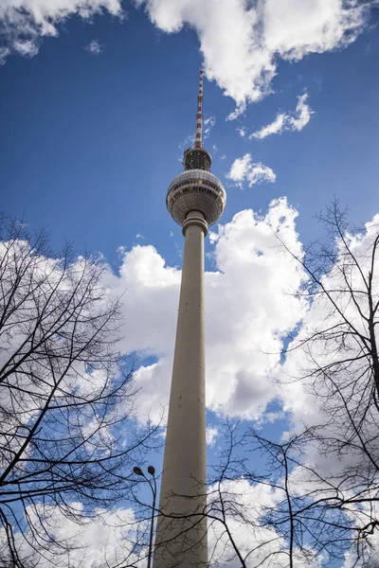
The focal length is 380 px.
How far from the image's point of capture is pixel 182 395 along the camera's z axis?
78.5 feet

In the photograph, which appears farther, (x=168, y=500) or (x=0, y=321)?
(x=168, y=500)

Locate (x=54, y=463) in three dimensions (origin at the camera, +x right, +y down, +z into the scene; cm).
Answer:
(-233, 310, 660)

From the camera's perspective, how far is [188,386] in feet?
79.5

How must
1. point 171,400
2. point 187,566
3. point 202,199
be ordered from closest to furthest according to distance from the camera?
1. point 187,566
2. point 171,400
3. point 202,199

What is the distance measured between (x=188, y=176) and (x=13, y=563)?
38551 millimetres

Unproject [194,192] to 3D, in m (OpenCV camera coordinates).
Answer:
(0.54, -9.53, 39.84)

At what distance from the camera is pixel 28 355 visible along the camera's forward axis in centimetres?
771

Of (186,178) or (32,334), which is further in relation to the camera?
(186,178)

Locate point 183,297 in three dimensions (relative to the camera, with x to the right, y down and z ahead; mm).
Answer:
(-484, 1079, 30031)

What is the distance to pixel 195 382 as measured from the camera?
24.5 m

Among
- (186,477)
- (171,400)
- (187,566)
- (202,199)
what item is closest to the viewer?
(187,566)

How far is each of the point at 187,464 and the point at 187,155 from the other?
3512 centimetres

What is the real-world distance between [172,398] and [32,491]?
60.8 feet

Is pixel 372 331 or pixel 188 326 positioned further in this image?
pixel 188 326

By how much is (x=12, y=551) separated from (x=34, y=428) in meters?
1.87

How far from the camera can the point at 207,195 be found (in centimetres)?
4003

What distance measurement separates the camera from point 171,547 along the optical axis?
17.8m

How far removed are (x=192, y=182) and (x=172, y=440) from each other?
1059 inches

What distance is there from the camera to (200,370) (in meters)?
25.5

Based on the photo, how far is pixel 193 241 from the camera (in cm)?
3534

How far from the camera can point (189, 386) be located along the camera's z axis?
24203 mm

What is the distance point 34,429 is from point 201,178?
120 feet
